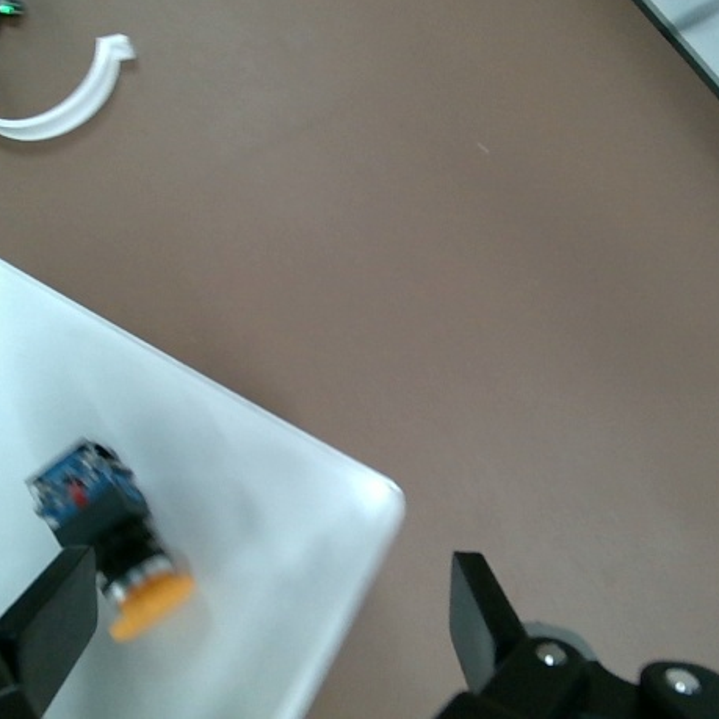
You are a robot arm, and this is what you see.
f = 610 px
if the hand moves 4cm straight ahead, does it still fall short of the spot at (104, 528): yes
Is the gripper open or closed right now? The gripper is open, with a wide gap between its two black jaws.
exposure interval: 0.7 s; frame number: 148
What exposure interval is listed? 0.7 s
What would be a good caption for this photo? A robot gripper's view of a small electronic part with an orange-yellow cap over a white surface.
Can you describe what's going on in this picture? Two black gripper jaws reach in from the bottom of the view over a plain brown surface. A white, round-cornered tray or panel lies at the left, with a small part that has a blue circuit board and an orange-yellow cap over it. A curved white piece sits near the top left, and the corner of another pale object with a dark edge shows at the top right.
